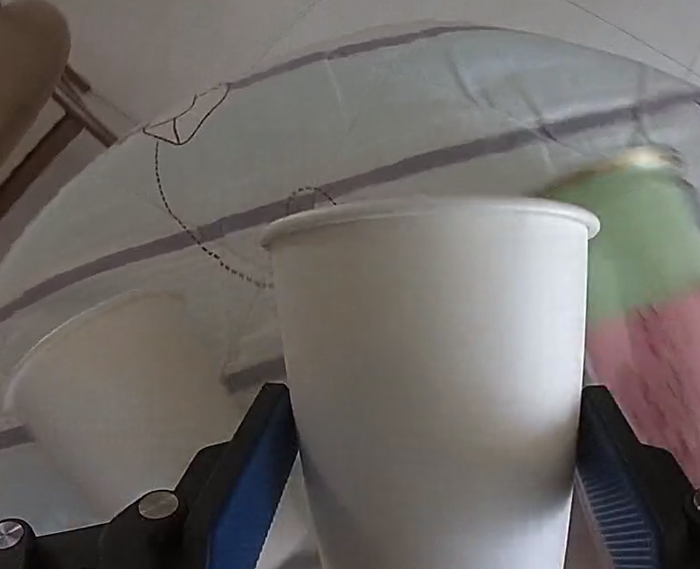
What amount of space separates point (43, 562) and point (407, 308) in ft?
0.241

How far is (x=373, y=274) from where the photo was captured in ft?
0.291

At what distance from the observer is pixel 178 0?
122.1 centimetres

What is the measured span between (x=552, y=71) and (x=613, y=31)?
3.457 feet

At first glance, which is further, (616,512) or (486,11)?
(486,11)

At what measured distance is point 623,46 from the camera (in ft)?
3.337

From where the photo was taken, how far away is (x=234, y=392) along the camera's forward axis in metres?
0.200

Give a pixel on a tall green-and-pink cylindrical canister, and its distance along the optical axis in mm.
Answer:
(676, 326), 125 mm

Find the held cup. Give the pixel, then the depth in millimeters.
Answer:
(433, 407), 89 millimeters

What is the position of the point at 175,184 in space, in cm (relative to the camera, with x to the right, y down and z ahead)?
(-7.5, -4.1, 22.5)

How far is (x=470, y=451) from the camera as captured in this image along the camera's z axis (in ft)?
0.294

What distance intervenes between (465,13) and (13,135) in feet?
3.040

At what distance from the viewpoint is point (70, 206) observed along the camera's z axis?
232 millimetres

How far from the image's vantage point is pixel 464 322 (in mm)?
87

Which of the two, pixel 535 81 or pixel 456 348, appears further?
pixel 535 81

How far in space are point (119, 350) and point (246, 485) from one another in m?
0.074

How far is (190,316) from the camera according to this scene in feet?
0.685

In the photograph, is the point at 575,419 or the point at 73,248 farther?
the point at 73,248

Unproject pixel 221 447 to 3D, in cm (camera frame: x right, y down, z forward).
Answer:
(-2.4, 3.0, 9.8)
